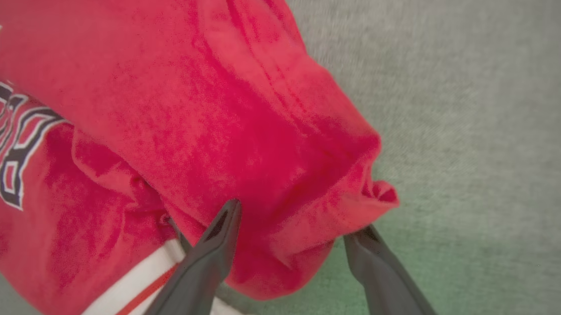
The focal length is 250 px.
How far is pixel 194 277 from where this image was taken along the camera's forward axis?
0.222 feet

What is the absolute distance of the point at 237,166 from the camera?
0.10 metres

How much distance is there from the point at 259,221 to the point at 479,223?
0.10 m

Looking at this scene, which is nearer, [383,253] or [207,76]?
[383,253]

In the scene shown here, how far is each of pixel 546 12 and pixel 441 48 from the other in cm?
5.6

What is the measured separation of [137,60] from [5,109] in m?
0.09

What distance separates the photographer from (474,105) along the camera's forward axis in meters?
0.11

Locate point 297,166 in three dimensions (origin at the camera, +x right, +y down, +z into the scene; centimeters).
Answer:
(0.7, 0.4, 9.9)

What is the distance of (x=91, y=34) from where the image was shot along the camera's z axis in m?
0.12

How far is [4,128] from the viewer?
0.12 m

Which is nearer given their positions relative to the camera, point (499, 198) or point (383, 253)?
point (383, 253)

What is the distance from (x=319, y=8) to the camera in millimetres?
133

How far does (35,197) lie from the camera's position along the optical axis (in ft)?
0.35

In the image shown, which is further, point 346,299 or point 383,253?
point 346,299

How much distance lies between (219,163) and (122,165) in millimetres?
41

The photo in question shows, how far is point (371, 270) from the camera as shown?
7.3 centimetres

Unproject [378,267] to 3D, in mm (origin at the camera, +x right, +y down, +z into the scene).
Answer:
(28, 32, 71)

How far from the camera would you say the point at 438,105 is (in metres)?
0.12

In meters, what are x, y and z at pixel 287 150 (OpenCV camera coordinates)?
(0.003, -0.003, 0.101)

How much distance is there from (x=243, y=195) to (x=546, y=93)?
0.472 ft

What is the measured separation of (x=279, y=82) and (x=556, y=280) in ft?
0.47
